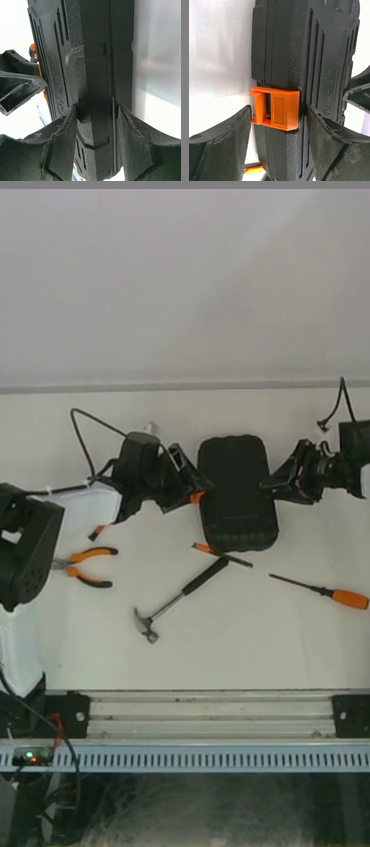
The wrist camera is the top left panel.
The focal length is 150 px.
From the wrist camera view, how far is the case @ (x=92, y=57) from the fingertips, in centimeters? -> about 5.3 cm
